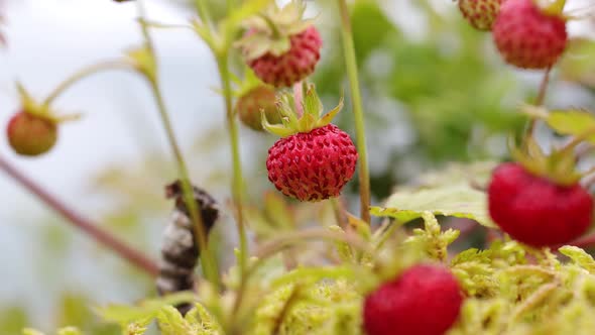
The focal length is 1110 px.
Question: The green sepal seen at (307, 116) is less than 7.6 centimetres from camera, true? Reply YES or NO.
Answer: NO

Question: The ripe red strawberry seen at (310, 150) vs point (521, 187): how much deeper into the scene is the first?
Answer: 2.9 centimetres

Question: The green unripe strawberry seen at (31, 133): less than 7 centimetres from camera? Reply YES or NO.
Answer: NO

Question: Depth ordering question: point (566, 172) in front of the green leaf seen at (437, 204) relative to the camera? Reply YES or NO.
Answer: YES

Question: Tell me how far it is between the ripe red strawberry seen at (310, 150) and the green unripe strawberry seen at (31, 133).
Answer: 5.8 centimetres

Question: How far does the green sepal seen at (307, 116) sit from the green leaf seen at (437, 204)?
Answer: 3.0 centimetres

Question: Find which of point (296, 21) and point (176, 285) lies farther from the camera.
Answer: point (176, 285)

Question: How far off is point (521, 187) from point (176, 285)?
Answer: 7.6 centimetres

